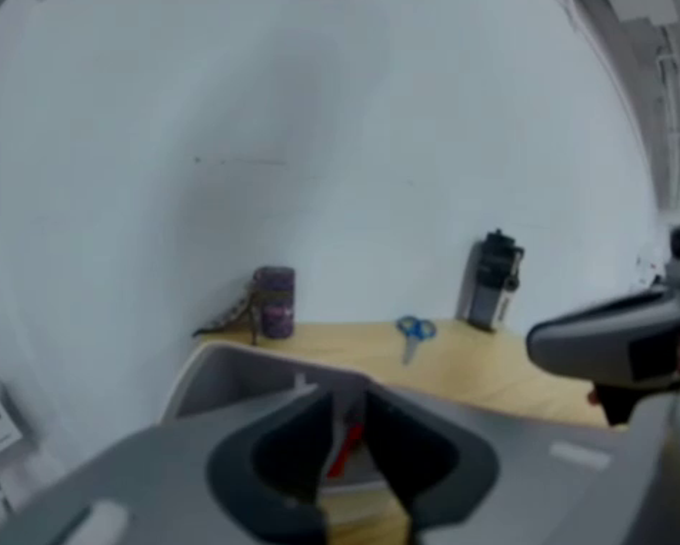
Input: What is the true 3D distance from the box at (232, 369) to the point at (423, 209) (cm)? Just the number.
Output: 35.7
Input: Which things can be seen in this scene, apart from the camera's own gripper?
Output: blue-handled scissors, purple can-like cylinder, dark bottle-like container, toy lizard-like figure, grey bin, red object, part of another robotic device
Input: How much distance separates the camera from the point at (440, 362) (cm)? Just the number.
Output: 27.3
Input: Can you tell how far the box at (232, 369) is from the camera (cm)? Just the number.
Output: 13.4
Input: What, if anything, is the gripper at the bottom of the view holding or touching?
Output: A red object is seen between its dark fingers, but it isn't clear whether they are touching it.
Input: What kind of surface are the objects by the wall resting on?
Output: a light yellow, wood-coloured tabletop
